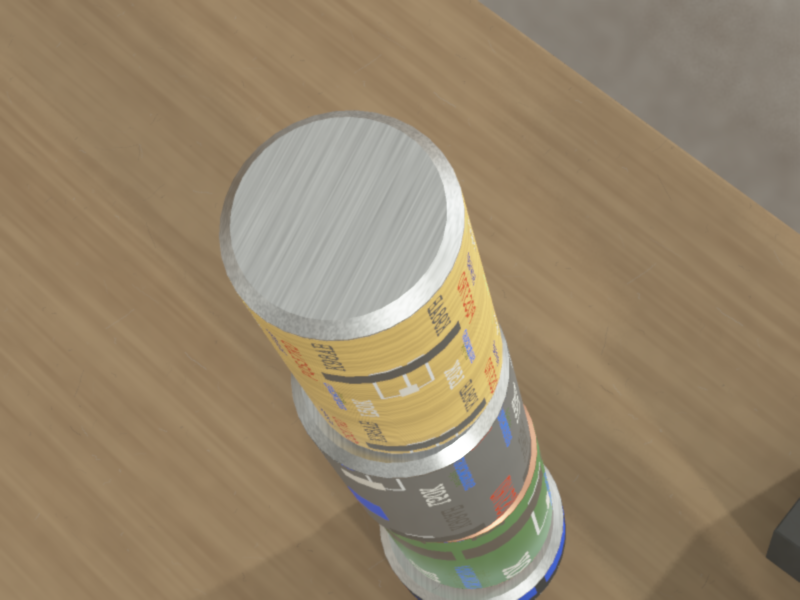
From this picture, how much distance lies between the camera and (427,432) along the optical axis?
0.503 metres

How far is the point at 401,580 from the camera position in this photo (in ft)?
2.419

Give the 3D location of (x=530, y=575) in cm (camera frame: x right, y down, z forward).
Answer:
(5.9, 12.4, 72.6)

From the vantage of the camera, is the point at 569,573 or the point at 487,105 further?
the point at 487,105

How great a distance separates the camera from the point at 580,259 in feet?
2.665

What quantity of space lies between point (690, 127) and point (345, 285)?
1.096 meters

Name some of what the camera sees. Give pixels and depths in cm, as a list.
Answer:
- can [366,278]: 41.5 cm

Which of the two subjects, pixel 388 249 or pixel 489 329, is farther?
pixel 489 329

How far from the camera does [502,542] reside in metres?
0.657

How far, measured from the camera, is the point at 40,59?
2.957 feet

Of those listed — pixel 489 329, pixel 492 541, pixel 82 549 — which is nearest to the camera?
pixel 489 329

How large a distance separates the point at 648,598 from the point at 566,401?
0.103 m

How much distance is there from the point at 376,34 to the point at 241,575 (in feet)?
0.984

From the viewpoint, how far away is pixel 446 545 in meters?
0.634

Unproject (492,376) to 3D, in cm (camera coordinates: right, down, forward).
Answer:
(2.9, 2.4, 51.1)

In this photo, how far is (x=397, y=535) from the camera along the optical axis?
64.6 cm

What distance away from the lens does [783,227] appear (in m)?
0.802

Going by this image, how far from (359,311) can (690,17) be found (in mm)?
938
